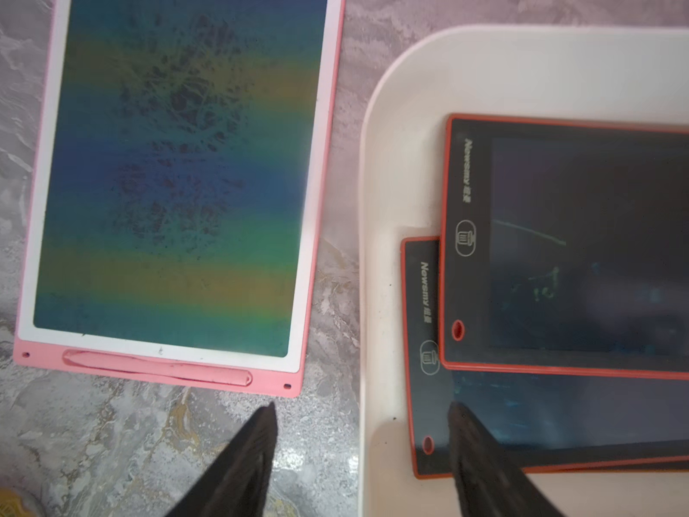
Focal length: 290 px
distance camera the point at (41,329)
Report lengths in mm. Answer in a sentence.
Seen from the camera, the point at (41,329) lies at a depth of 203 mm.
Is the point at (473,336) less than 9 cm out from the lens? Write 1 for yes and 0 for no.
0
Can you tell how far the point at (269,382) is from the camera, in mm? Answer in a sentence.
The point at (269,382) lies at roughly 195 mm from the camera.
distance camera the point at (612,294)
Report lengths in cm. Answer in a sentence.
The z-distance from the camera to the point at (612,294) is 17.7 cm.
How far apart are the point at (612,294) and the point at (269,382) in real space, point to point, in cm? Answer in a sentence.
A string stretched from the point at (612,294) to the point at (269,382) would measure 23.0 cm.
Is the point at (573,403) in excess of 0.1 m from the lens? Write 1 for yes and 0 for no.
1
